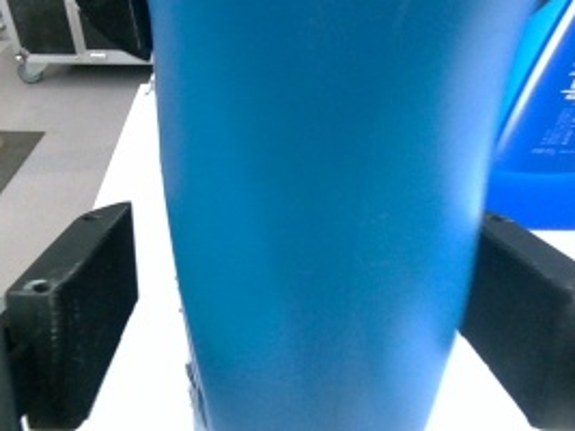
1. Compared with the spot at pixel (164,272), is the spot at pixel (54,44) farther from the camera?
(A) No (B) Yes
B
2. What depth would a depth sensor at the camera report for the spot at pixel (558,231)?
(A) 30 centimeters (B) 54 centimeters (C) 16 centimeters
A
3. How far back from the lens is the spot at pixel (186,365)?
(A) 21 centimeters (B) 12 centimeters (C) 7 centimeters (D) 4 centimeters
A
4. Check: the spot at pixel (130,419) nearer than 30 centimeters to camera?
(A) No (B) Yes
B
